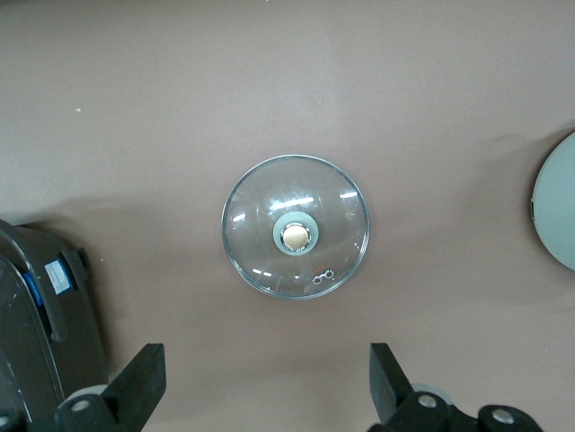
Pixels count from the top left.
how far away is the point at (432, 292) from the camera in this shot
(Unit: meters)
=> Around 0.58 meters.
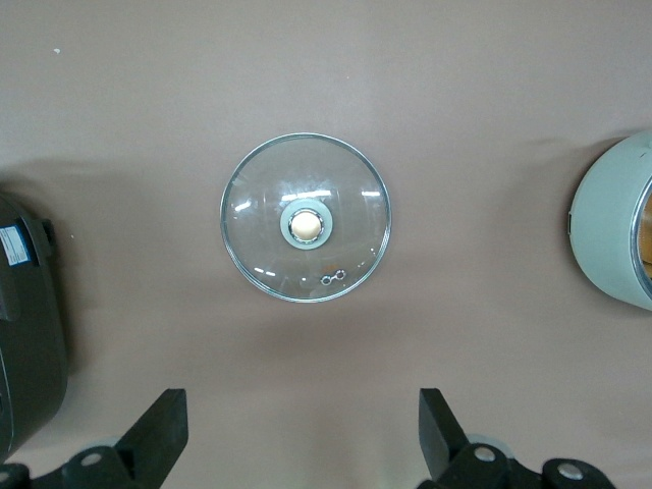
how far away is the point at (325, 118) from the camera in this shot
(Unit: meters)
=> Around 0.54 meters.
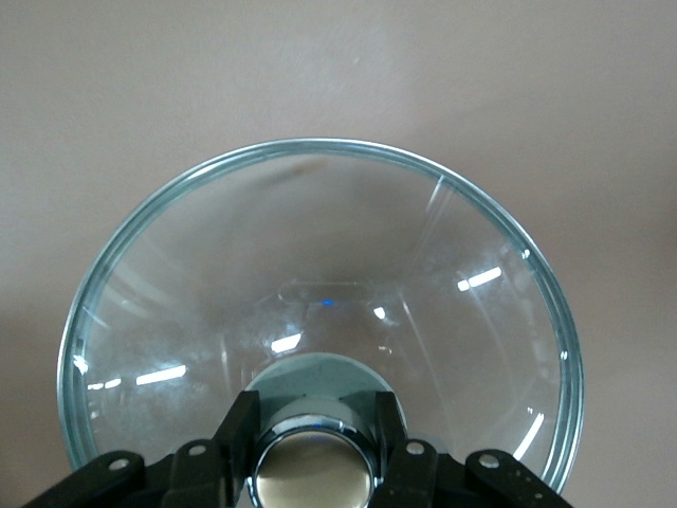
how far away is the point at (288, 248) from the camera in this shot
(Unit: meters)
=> Around 0.29 meters.
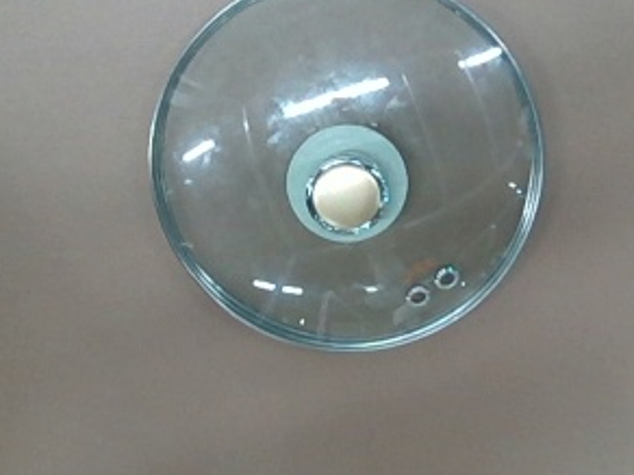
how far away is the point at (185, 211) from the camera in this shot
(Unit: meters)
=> Around 0.53 meters.
